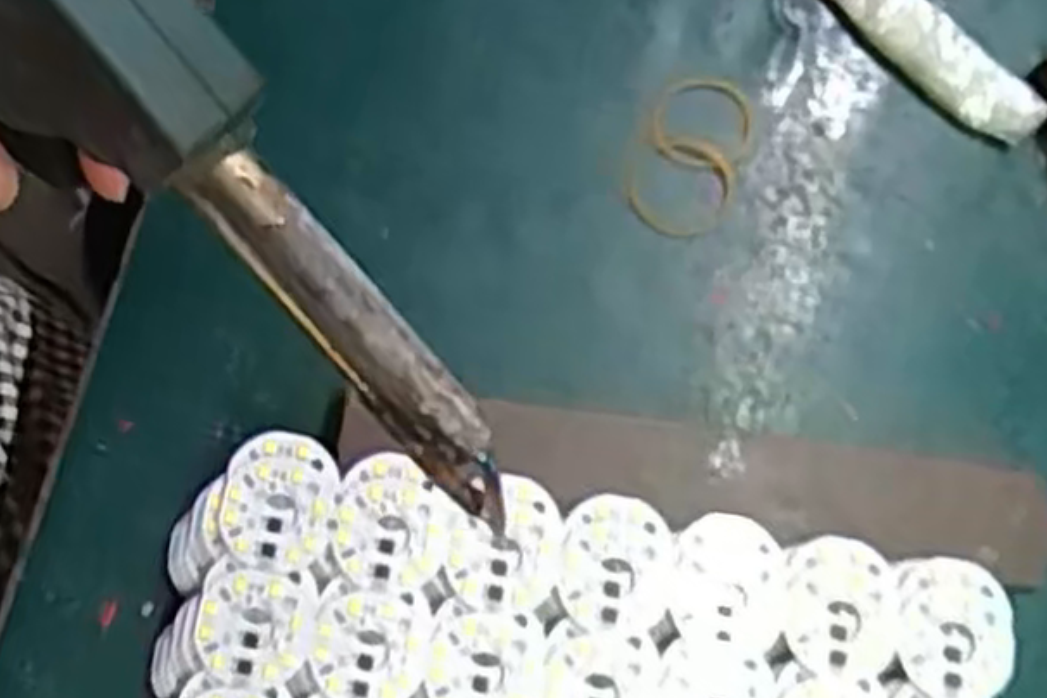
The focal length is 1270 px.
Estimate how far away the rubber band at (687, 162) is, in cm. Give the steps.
Opposite edges: (624, 185), (732, 185)
Real size ~ 3.4 cm
Apparent size = 732 - 624 = 108 px
Depth = focal length * real size / apparent size = 1270 * 3.4 / 108 = 40.0 cm
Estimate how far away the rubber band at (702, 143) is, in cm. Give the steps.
Opposite edges: (650, 122), (753, 122)
Real size ~ 3.3 cm
Apparent size = 753 - 650 = 103 px
Depth = focal length * real size / apparent size = 1270 * 3.3 / 103 = 40.7 cm
